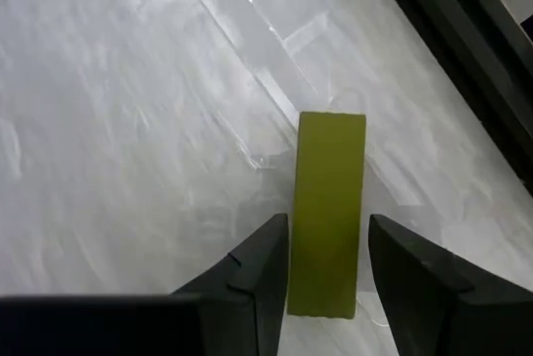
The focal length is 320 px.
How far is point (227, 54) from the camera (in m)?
0.137
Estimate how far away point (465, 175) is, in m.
0.136
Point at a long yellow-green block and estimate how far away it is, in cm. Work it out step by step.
Position in the image: (330, 156)
Edge pixels: (321, 315), (332, 114)
Apparent size = √((332 − 321)² + (315 − 114)²) = 201 px
Real size ≈ 6.9 cm
Depth = focal length × real size / apparent size = 320 × 6.9 / 201 = 11.0 cm
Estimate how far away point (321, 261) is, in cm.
11.0
